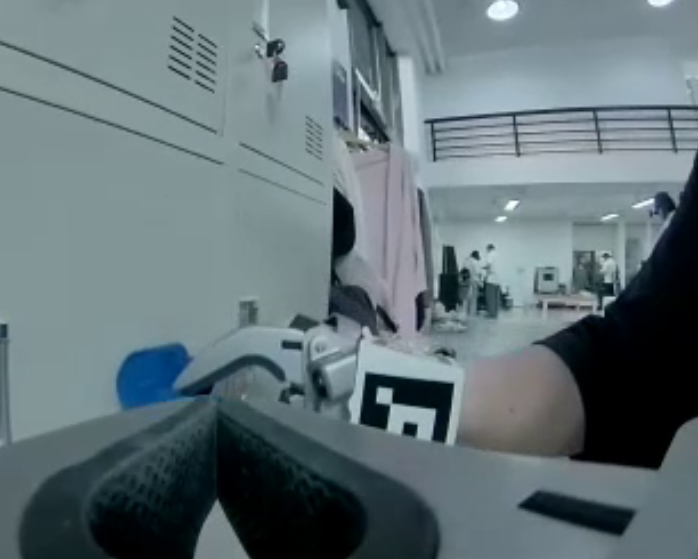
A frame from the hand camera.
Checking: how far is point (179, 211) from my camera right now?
It's about 271mm away.
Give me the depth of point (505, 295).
About 5918mm from the camera.
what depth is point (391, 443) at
92mm or so.
